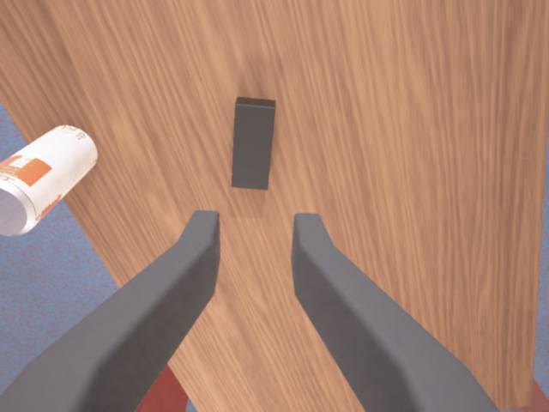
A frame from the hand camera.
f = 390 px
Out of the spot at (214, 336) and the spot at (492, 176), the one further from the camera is the spot at (214, 336).
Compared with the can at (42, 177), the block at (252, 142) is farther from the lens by 63 mm.
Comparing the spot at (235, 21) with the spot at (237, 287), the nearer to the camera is the spot at (235, 21).
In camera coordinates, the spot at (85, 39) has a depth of 366 mm.
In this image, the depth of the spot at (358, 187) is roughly 444 mm.
